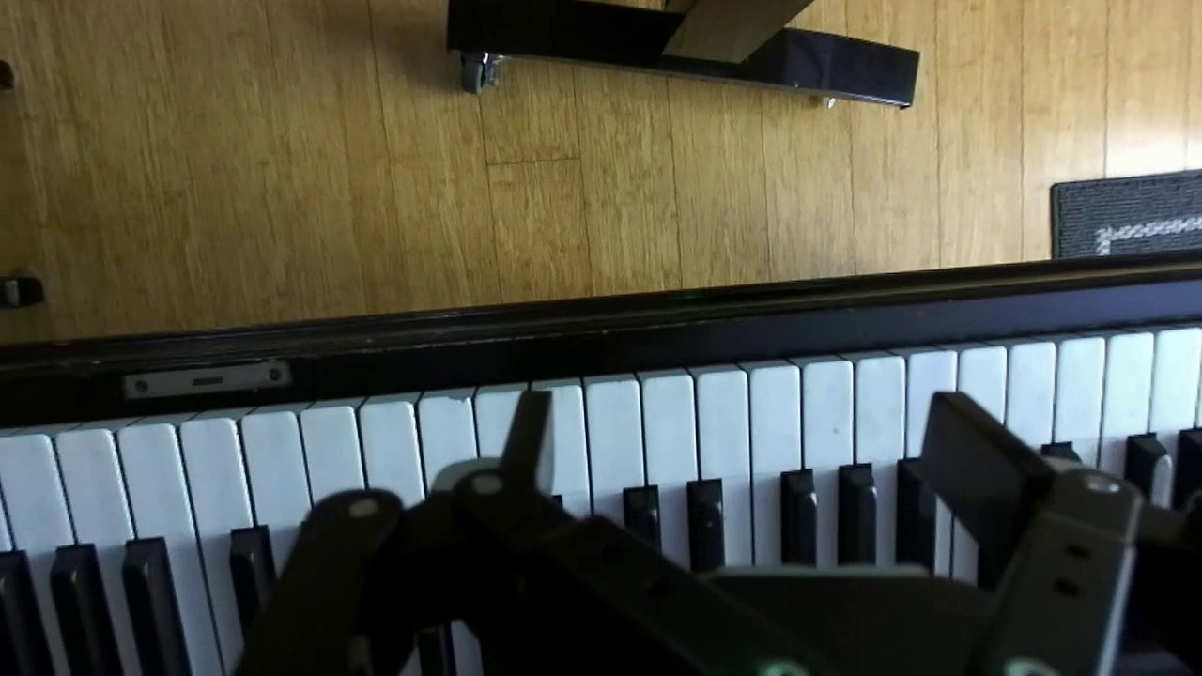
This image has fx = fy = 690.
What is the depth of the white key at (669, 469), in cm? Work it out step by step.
Real size ≈ 2.2 cm
Opposite edges: (646, 472), (697, 467)
Apparent size = √((697 − 646)² + (472 − 467)²) = 51 px
Depth = focal length × real size ÷ apparent size = 690 × 2.2 ÷ 51 = 29.8 cm
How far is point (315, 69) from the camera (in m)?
0.947
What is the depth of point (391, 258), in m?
0.990
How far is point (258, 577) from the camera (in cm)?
27.9
